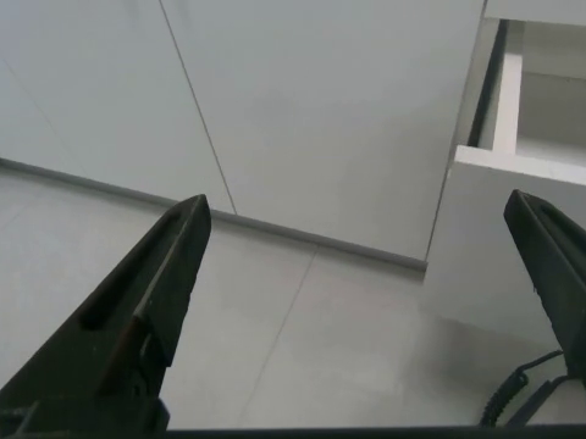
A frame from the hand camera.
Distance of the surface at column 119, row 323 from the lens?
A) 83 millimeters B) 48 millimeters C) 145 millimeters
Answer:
A
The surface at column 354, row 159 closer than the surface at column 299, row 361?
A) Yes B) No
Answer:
A
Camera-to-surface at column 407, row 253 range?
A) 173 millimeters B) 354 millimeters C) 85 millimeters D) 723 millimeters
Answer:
D
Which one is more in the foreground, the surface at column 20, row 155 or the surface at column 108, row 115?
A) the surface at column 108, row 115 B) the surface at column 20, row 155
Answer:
A
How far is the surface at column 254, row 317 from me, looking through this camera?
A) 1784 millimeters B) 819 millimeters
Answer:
B
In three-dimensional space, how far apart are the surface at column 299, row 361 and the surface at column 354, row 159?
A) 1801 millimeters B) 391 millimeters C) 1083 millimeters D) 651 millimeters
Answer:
B
